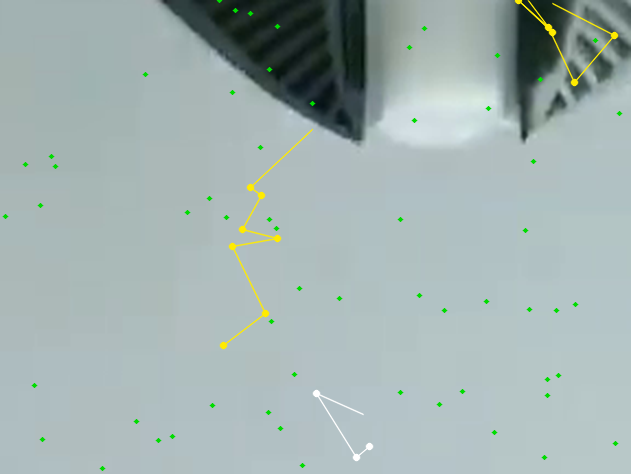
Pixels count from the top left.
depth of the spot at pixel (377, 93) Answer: Around 12.9cm.
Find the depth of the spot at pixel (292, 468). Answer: Around 50.7cm.
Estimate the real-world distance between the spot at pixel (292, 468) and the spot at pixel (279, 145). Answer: Around 18.9cm.
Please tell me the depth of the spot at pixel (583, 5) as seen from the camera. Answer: Around 9.9cm.
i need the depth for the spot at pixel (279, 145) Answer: Around 58.5cm.
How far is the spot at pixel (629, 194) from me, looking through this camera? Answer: Around 53.5cm.
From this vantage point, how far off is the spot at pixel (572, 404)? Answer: Around 49.8cm.
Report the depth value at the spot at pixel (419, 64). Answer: Around 12.7cm.
